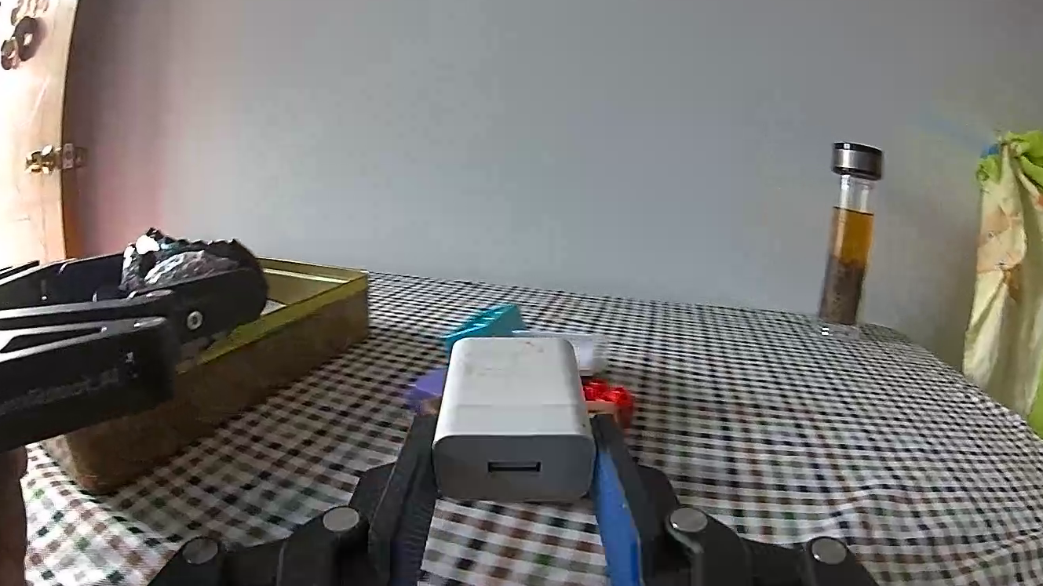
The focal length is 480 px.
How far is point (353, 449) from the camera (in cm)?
23.2
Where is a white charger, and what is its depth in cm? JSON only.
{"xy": [516, 414], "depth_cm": 10.8}
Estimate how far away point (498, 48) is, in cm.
53.1
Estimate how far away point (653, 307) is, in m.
0.527
